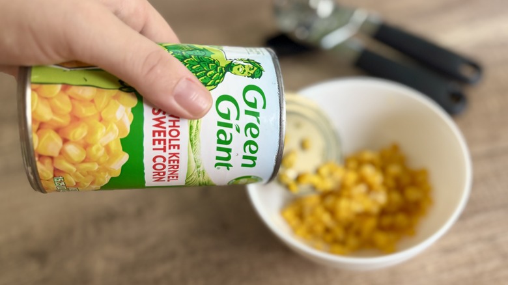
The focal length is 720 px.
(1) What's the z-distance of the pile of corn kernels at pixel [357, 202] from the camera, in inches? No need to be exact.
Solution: Around 17 in.
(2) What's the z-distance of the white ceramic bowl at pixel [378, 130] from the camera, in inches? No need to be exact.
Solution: Around 19 in.
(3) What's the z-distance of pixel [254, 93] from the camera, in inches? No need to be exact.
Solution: Around 13 in.
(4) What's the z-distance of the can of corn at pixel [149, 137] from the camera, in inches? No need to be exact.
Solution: Around 12 in.
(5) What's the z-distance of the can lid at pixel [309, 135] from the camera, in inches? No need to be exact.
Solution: Around 18 in.
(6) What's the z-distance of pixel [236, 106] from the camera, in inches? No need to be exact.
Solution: Around 13 in.
